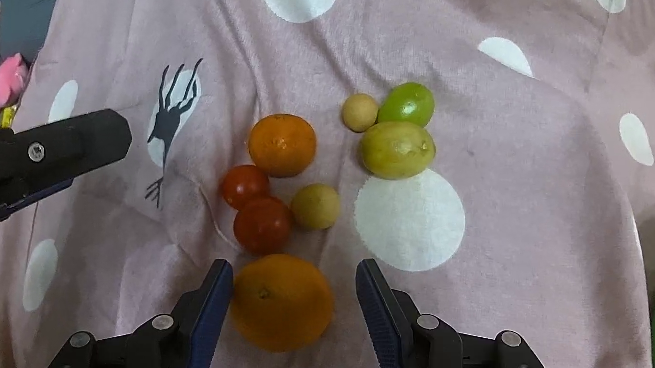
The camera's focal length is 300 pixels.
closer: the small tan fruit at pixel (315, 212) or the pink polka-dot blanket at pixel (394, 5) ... The small tan fruit.
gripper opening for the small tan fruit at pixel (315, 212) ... 1.1 inches.
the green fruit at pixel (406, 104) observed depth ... 6.9 inches.
